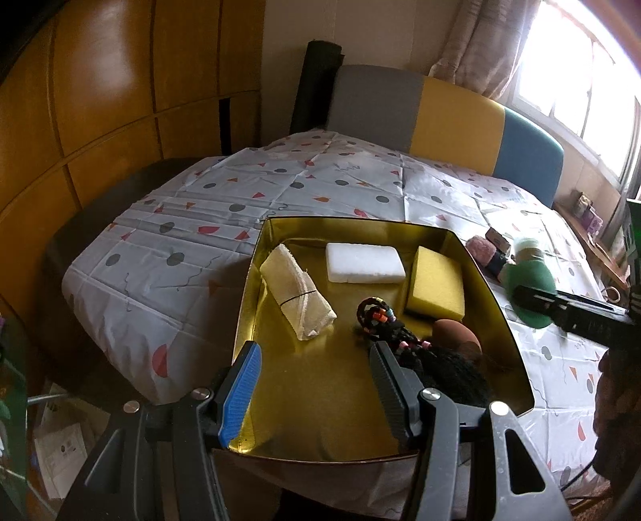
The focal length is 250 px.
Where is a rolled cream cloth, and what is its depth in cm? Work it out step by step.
Pixel: (299, 293)
Opposite edges: (277, 303), (312, 281)
Apparent size = √((312 - 277)² + (303 - 281)²) = 41 px
Actual size ≈ 4.6 cm
Depth = focal length × actual size / apparent size = 250 × 4.6 / 41 = 28.0 cm
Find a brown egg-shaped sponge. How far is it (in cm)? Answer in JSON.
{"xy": [457, 337], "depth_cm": 21.1}
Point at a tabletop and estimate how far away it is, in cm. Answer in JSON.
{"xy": [168, 249], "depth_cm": 34.0}
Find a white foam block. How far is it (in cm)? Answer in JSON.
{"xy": [365, 263], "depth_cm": 30.0}
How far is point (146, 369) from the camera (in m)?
0.21
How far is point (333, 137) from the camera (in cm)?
79.3
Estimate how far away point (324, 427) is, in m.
0.19
